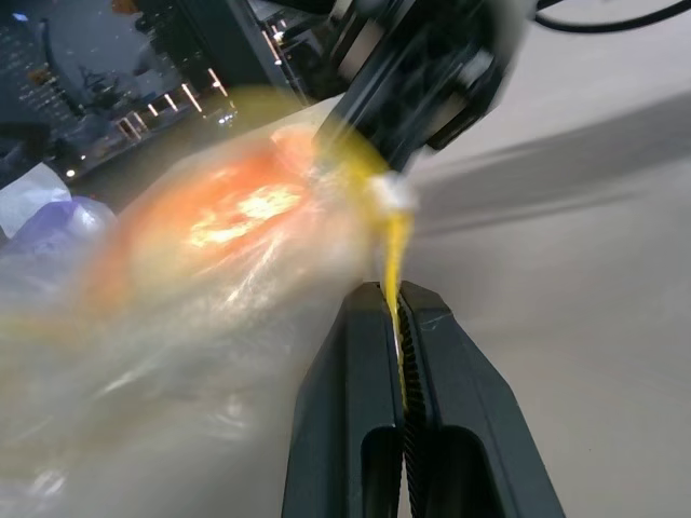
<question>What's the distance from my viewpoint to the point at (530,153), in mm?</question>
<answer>260 millimeters</answer>
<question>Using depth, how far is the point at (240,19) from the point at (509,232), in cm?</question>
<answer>112.6 centimeters</answer>
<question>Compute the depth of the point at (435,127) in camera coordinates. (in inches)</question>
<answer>5.2 inches</answer>
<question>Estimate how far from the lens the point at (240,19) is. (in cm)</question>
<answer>108.9 centimeters</answer>
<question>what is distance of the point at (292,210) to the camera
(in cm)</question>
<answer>11.4 centimeters</answer>
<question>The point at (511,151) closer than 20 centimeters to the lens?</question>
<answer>No</answer>
